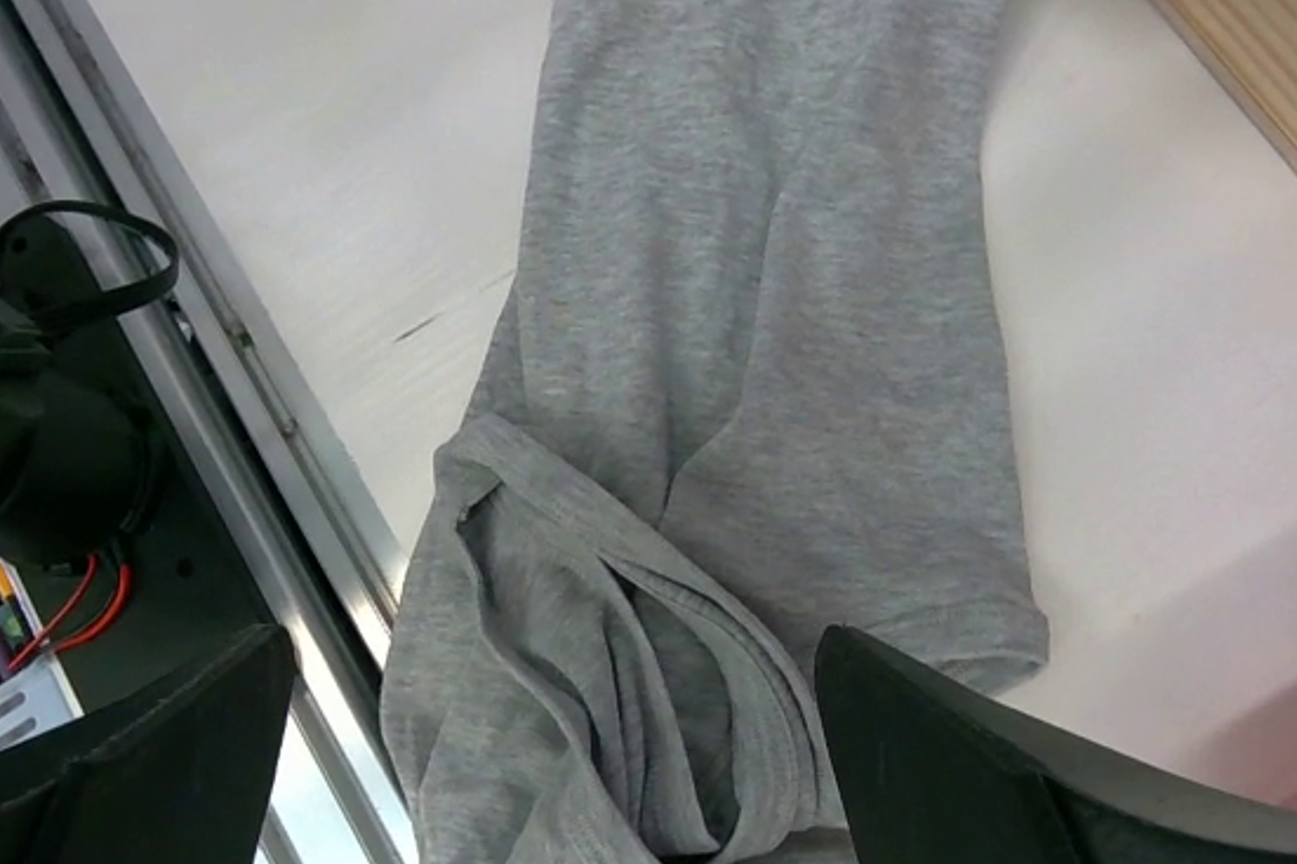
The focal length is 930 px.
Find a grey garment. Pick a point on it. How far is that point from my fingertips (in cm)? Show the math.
Where the fingertips would meet: at (551, 650), depth ≈ 14.9 cm
Grey garment: at (733, 448), depth ≈ 27.1 cm
Forward = object depth − fingertip depth = 27.1 − 14.9 = 12.2 cm
Right of the fingertips ≈ 5.2 cm
Down from the fingertips ≈ -4.3 cm
Straight-line distance = √(forward² + right² + down²) = √(12.2² + 5.2² + (-4.3)²) = 13.9 cm
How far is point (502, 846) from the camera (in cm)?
24.9
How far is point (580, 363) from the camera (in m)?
0.283
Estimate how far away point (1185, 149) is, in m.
0.281
